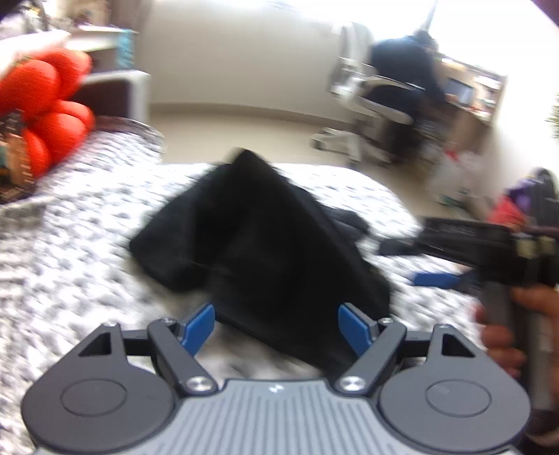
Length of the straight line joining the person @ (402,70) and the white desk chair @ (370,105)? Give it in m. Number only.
0.38

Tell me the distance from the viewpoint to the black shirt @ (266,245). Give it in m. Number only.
0.24

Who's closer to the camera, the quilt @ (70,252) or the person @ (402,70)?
quilt

